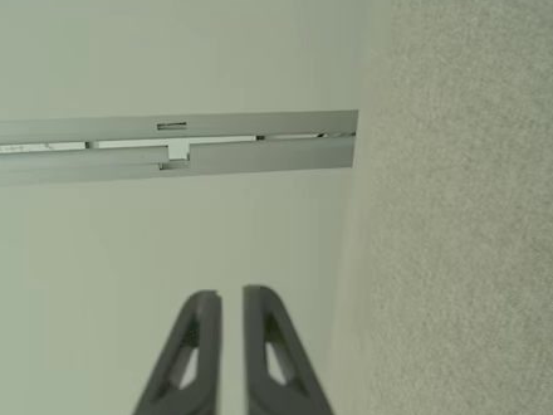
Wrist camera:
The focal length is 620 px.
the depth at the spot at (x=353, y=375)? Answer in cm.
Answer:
42.3 centimeters
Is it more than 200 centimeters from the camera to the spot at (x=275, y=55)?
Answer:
No
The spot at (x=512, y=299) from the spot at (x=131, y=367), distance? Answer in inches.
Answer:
29.4 inches
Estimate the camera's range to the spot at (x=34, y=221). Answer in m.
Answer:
0.753 meters
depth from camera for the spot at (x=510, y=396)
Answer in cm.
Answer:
22.6 centimeters
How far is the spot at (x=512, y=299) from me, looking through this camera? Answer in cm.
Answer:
22.5 centimeters
